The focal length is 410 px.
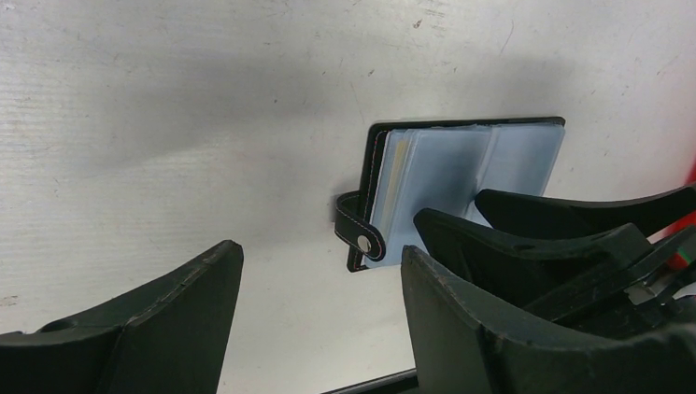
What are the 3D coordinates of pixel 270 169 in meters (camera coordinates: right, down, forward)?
(-0.041, -0.014, 0.211)

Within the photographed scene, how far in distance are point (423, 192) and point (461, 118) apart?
0.052 m

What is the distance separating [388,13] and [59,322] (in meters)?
0.185

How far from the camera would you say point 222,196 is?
8.13 inches

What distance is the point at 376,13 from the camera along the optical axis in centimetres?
19.6

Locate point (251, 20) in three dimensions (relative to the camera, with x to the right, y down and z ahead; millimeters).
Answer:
(-41, -76, 173)

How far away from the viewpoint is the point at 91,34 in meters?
0.149

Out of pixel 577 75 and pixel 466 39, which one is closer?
pixel 466 39

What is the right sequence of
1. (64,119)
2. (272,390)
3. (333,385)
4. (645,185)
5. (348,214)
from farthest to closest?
(645,185)
(333,385)
(272,390)
(348,214)
(64,119)

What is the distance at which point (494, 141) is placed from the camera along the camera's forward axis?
266 mm

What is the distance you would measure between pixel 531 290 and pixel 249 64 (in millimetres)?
165

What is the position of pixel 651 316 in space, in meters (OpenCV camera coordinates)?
(0.113, 0.045, 0.152)

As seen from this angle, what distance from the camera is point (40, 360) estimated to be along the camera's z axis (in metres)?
0.048

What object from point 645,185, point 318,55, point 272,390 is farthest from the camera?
point 645,185

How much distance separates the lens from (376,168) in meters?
0.234

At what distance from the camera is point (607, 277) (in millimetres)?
155

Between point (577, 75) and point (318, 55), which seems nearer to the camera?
point (318, 55)

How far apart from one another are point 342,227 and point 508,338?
17.0 cm

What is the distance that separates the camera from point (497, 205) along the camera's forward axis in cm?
27.0

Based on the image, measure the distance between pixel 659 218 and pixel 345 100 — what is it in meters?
0.169

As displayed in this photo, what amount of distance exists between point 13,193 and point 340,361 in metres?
0.249

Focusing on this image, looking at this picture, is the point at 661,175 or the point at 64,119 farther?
the point at 661,175

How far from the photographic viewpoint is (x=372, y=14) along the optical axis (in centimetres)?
19.6
